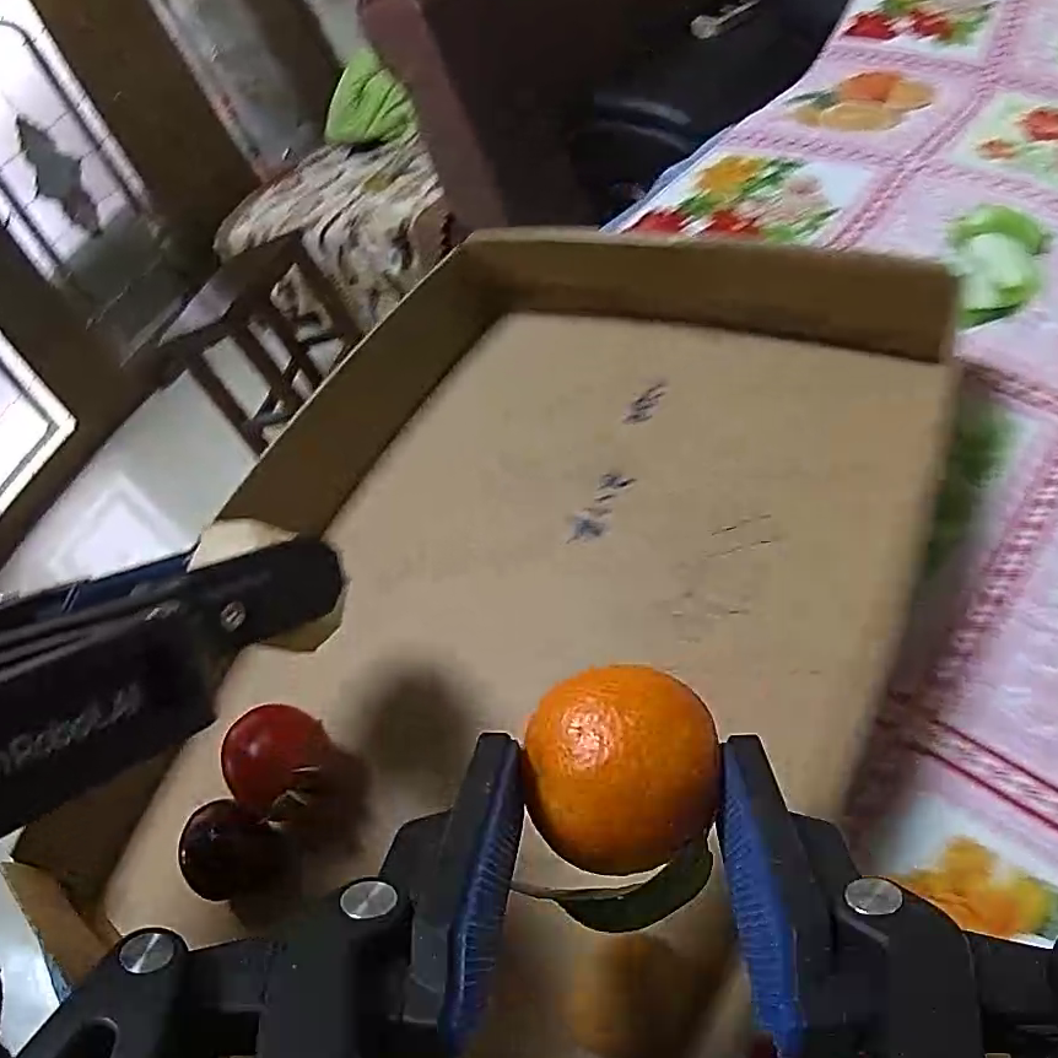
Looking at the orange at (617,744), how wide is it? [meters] 0.029 meters.
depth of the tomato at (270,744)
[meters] 0.176 meters.
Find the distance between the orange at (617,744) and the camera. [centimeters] 10.9 centimeters.
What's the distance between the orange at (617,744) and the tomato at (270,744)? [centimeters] 11.3 centimeters.
